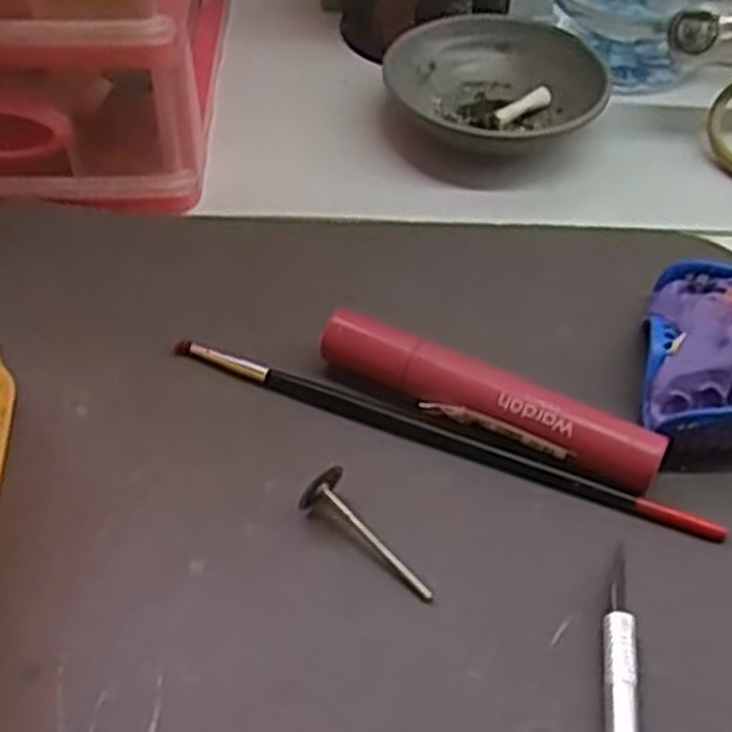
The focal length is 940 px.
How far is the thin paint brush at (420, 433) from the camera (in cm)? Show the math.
Edge pixels: (176, 342), (726, 530)
Actual size across the line of sight ~ 17.3 cm
Size in the image = sqrt((726 - 176)**2 + (530 - 342)**2) = 581 px
Distance = focal length * actual size / size in the image = 940 * 17.3 / 581 = 28.0 cm
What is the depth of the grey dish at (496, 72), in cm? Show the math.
Edge pixels: (381, 66), (607, 104)
Actual size across the line of sight ~ 9.5 cm
Size in the image = sqrt((607 - 381)**2 + (104 - 66)**2) = 229 px
Distance = focal length * actual size / size in the image = 940 * 9.5 / 229 = 39.0 cm
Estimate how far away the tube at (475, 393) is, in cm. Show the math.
Edge pixels: (325, 324), (660, 467)
Actual size across the line of sight ~ 10.7 cm
Size in the image = sqrt((660 - 325)**2 + (467 - 324)**2) = 364 px
Distance = focal length * actual size / size in the image = 940 * 10.7 / 364 = 27.6 cm
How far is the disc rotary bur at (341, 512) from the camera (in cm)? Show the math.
Edge pixels: (329, 466), (429, 604)
Actual size across the line of sight ~ 4.5 cm
Size in the image = sqrt((429 - 329)**2 + (604 - 466)**2) = 170 px
Distance = focal length * actual size / size in the image = 940 * 4.5 / 170 = 24.9 cm
